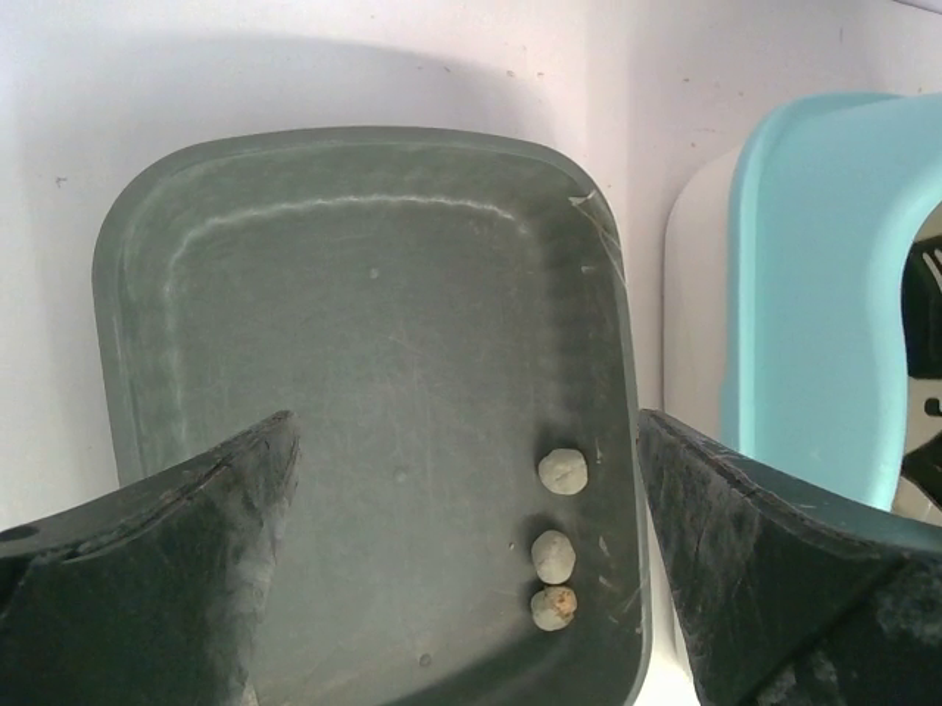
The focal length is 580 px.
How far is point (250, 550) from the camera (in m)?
0.117
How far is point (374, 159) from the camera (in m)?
0.277
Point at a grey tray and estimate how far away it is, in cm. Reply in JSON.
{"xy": [406, 287], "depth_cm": 33.1}
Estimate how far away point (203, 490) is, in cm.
9.7
